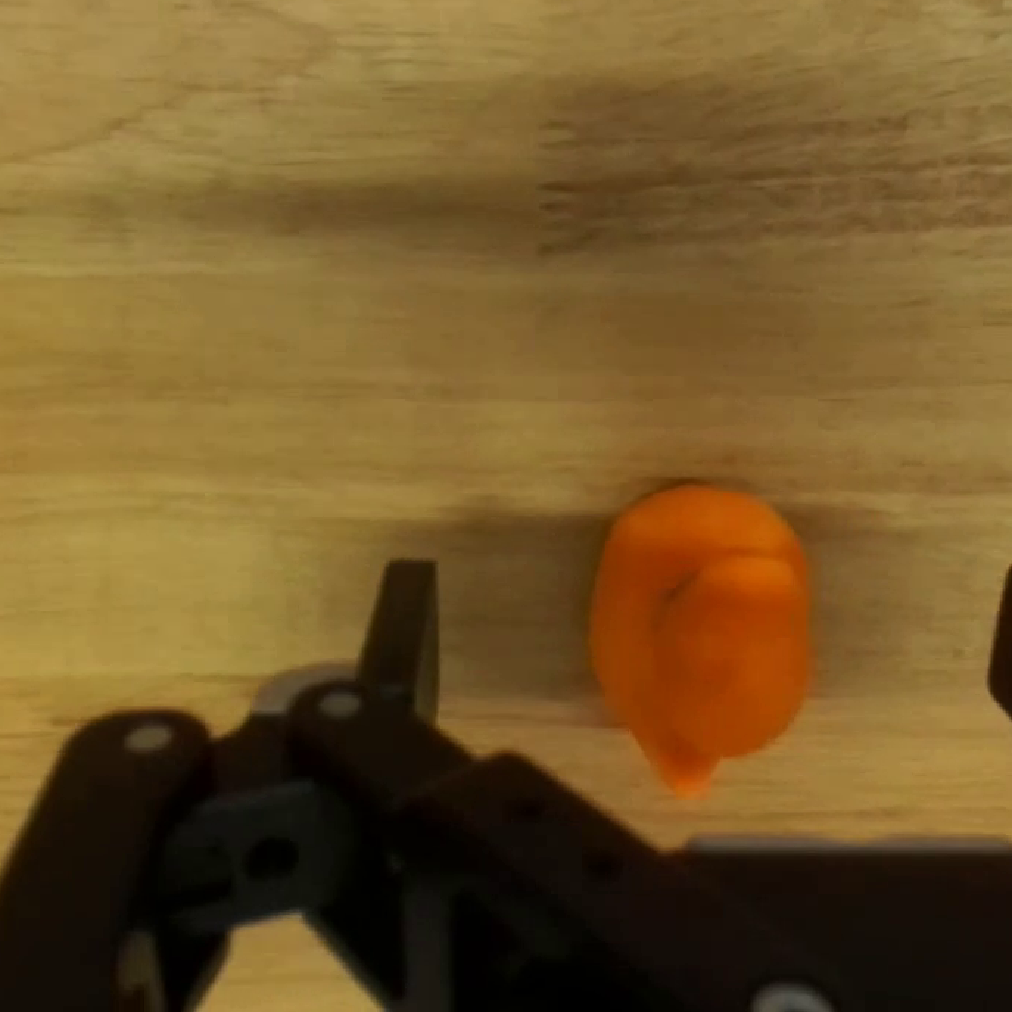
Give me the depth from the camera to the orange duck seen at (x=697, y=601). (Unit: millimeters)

173 mm.

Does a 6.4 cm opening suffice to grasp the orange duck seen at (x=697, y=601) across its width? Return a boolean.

True

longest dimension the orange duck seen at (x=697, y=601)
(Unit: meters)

0.052 m.

